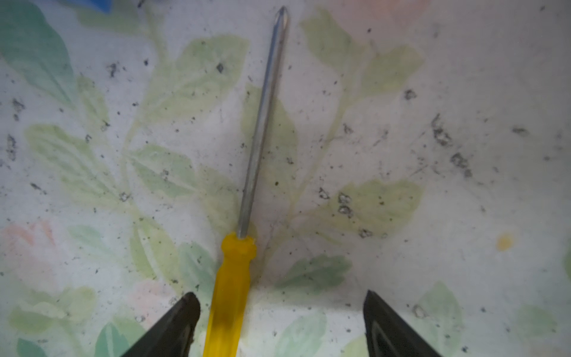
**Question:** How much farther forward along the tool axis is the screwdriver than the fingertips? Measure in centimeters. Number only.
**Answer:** 1.4

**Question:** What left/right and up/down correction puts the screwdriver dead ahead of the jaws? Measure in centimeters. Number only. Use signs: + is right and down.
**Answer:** -1.9, -2.0

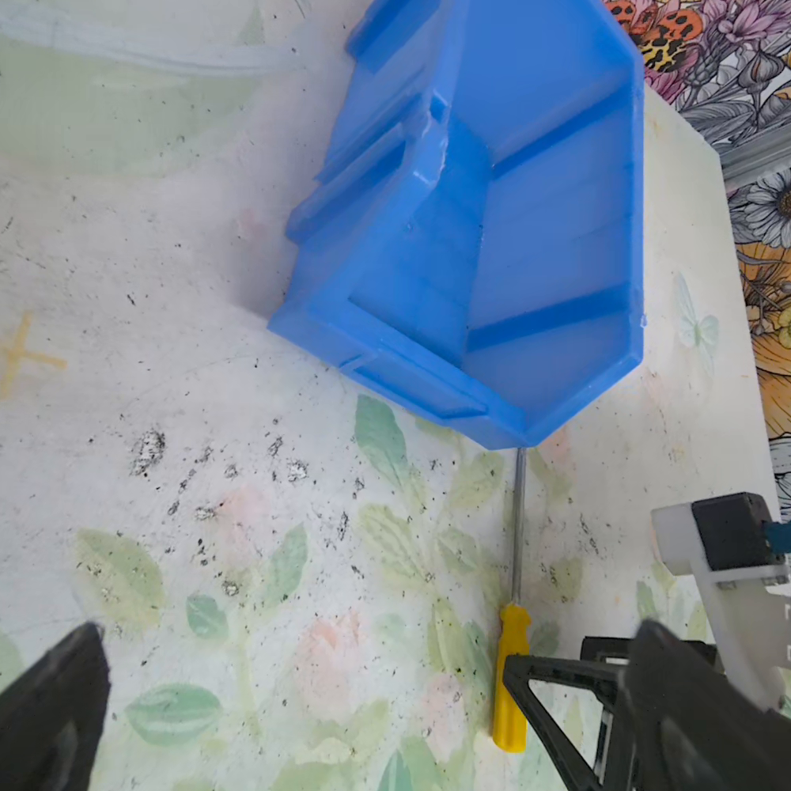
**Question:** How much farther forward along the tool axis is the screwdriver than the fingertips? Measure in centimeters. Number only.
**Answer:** 11.2

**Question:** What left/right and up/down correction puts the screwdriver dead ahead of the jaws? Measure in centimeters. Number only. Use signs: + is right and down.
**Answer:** 7.7, 21.1

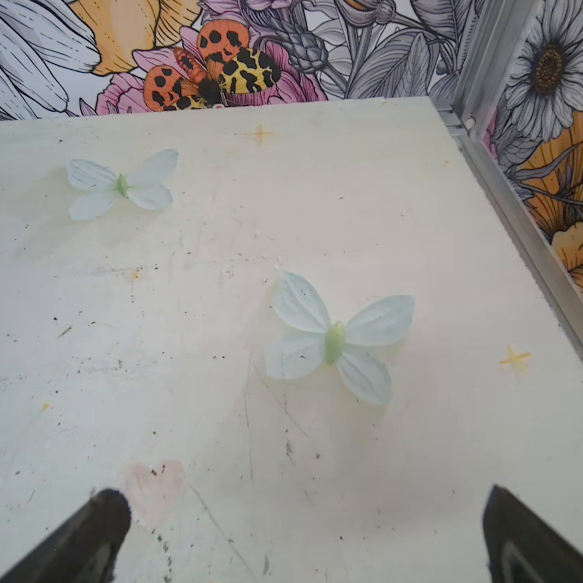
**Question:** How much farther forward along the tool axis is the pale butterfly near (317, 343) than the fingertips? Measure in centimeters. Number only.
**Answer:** 15.0

